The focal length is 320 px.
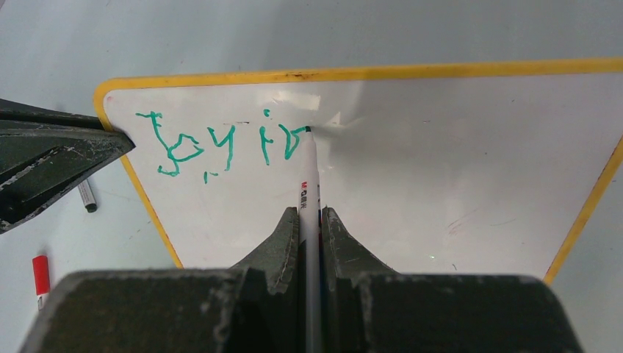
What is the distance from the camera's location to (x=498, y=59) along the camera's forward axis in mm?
329

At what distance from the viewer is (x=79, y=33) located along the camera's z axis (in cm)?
42.0

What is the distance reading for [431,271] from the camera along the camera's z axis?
0.236 meters

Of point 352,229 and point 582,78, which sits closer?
point 582,78

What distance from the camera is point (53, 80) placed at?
1.344 feet

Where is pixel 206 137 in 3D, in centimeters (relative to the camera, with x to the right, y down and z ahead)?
(-6.6, -2.5, 19.4)

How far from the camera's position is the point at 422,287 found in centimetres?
3.3

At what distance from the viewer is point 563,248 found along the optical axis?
206mm

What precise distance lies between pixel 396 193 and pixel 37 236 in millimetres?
416

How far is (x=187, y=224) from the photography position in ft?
0.800

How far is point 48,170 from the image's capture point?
18.8 centimetres

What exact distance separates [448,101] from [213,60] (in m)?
0.309

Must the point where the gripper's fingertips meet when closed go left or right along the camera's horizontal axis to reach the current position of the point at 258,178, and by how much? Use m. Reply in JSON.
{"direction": "left", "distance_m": 0.036}

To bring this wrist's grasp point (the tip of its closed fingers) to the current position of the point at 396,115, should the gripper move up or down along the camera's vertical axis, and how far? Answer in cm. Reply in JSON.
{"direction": "up", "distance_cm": 5.1}

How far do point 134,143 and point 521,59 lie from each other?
36.8cm

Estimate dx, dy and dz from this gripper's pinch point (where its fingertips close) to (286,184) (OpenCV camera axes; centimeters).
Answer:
(-1.7, -1.3, 5.8)

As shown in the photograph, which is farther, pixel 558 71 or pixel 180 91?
pixel 180 91

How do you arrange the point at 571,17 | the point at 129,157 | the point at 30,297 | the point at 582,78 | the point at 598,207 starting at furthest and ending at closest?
1. the point at 30,297
2. the point at 571,17
3. the point at 598,207
4. the point at 129,157
5. the point at 582,78

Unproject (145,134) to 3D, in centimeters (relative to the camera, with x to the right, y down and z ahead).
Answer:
(-10.8, -2.8, 20.1)

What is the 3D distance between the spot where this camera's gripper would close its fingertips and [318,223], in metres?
0.032

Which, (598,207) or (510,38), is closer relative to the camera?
(598,207)

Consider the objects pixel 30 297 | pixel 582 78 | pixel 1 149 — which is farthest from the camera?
pixel 30 297

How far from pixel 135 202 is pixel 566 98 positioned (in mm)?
391

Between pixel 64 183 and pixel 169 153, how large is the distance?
0.066 meters

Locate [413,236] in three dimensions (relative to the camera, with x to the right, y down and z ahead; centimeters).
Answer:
(6.9, 4.0, 21.8)

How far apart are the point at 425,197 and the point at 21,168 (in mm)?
240

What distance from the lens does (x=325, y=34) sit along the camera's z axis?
365mm
